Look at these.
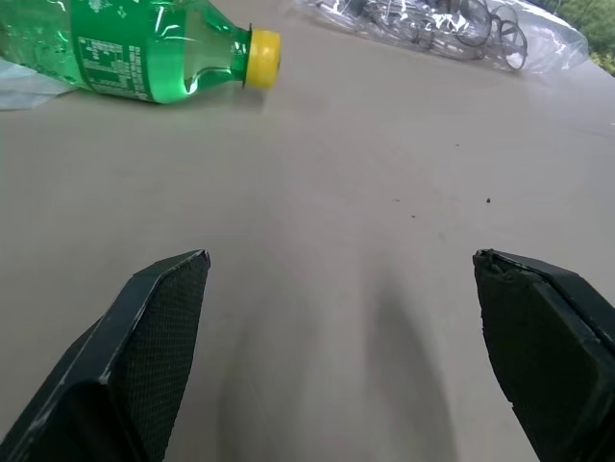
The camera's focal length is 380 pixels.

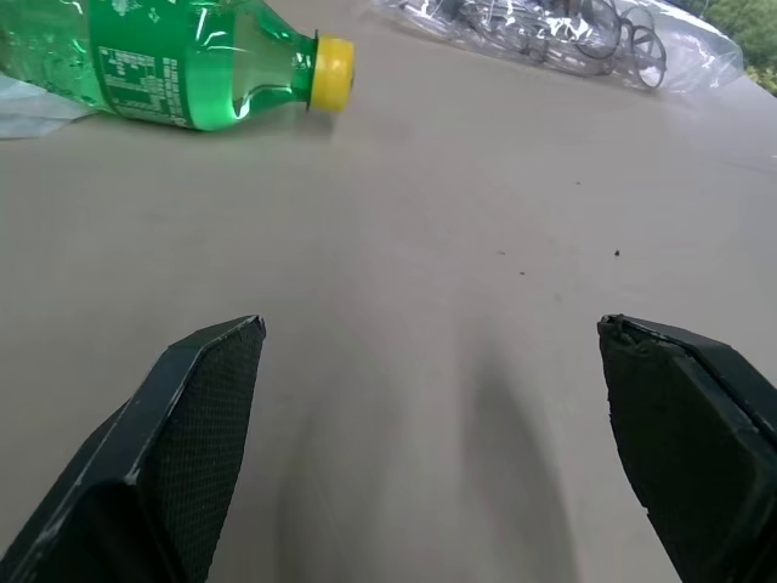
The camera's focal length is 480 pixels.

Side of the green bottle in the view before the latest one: left.
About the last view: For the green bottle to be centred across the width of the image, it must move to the right.
